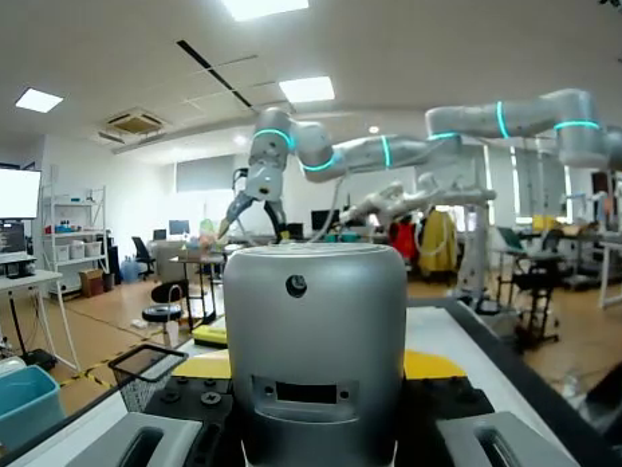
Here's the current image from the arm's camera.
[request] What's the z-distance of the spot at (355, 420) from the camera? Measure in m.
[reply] 0.06
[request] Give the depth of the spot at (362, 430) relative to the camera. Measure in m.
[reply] 0.06
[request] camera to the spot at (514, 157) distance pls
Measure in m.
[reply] 3.92
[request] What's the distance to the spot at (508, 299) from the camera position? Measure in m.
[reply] 2.14
